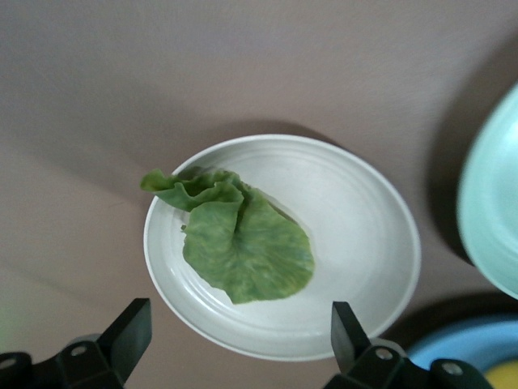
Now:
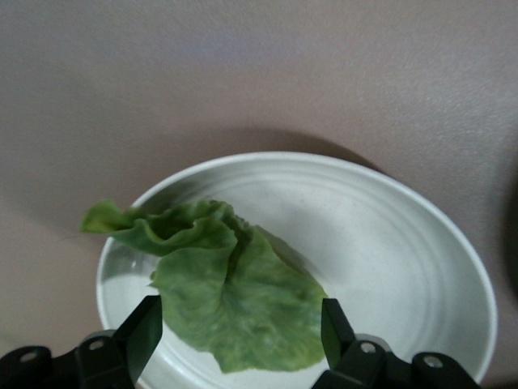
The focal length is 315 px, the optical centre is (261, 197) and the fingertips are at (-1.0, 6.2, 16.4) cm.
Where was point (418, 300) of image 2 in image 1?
[372, 239]
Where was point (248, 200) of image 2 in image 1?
[250, 170]
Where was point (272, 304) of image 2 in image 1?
[269, 247]
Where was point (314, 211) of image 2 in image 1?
[297, 177]
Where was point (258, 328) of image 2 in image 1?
[259, 266]
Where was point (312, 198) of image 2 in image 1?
[295, 167]
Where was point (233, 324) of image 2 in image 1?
[241, 263]
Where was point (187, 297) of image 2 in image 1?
[209, 239]
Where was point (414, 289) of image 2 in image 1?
[369, 232]
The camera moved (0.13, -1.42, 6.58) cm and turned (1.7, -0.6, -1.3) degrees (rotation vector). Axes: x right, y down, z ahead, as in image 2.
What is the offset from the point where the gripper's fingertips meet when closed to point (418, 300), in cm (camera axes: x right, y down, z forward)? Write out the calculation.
Match in image 1: (372, 239)
Lens distortion: small
Corrected for the turn = (372, 239) rotated by (-1.7, 0.6, 1.3) degrees = (375, 251)
Disparity in y = 251 - 300 = -49 px
Pixels from centre = 251 - 197 = 54 px
Depth = (focal length · move down - pixels from centre · move ahead) / disparity = (315 · (-1.42) - 54 · 6.58) / (-49) = (-447.3 - 355.32) / (-49) = -802.62 / (-49) = 16.4 cm
Right of the camera = (x - centre x) · depth / focal length = (418 - 261) · 16.4 / 315 = 8.2 cm
Down from the camera = (y - centre y) · depth / focal length = (300 - 197) · 16.4 / 315 = 5.4 cm
From the fingertips = (right, down, depth) - fingertips = (8.2, 5.4, 16.4) - (-1.0, 6.2, 16.4) = (9.2, -0.8, 0.0) cm
Is that point where the fingertips would close? no
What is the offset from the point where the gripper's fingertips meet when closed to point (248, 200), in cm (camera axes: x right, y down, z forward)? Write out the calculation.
Match in image 1: (250, 170)
Lens distortion: small
Corrected for the turn = (250, 170) rotated by (-1.7, 0.6, 1.3) degrees = (254, 179)
Disparity in y = 179 - 200 = -21 px
Pixels from centre = 179 - 197 = -18 px
Depth = (focal length · move down - pixels from centre · move ahead) / disparity = (315 · (-1.42) - (-18) · 6.58) / (-21) = (-447.3 - (-118.44)) / (-21) = -328.86 / (-21) = 15.7 cm
Right of the camera = (x - centre x) · depth / focal length = (248 - 261) · 15.7 / 315 = -0.6 cm
Down from the camera = (y - centre y) · depth / focal length = (200 - 197) · 15.7 / 315 = 0.1 cm
From the fingertips = (right, down, depth) - fingertips = (-0.6, 0.1, 15.7) - (-1.0, 6.2, 16.4) = (0.4, -6.1, -0.7) cm
Is that point where the fingertips would close? no
